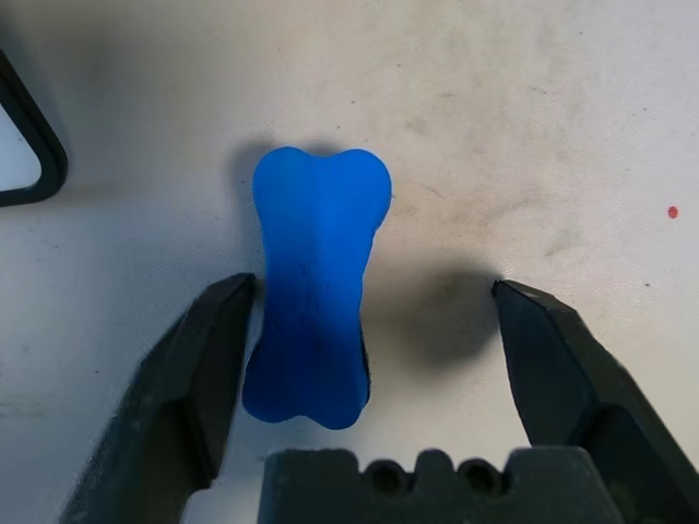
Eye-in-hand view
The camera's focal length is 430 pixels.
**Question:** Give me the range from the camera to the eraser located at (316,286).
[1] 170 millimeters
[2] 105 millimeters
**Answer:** [2] 105 millimeters

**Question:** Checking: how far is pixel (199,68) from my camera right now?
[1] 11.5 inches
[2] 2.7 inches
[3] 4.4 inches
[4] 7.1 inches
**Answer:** [3] 4.4 inches

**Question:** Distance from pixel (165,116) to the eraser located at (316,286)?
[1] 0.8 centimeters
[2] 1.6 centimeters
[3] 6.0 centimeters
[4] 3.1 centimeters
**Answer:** [3] 6.0 centimeters

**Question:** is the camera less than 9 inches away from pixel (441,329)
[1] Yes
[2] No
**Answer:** [1] Yes

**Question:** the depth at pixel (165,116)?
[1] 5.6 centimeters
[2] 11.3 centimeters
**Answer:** [2] 11.3 centimeters

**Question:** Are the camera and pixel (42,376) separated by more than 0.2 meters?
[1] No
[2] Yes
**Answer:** [1] No

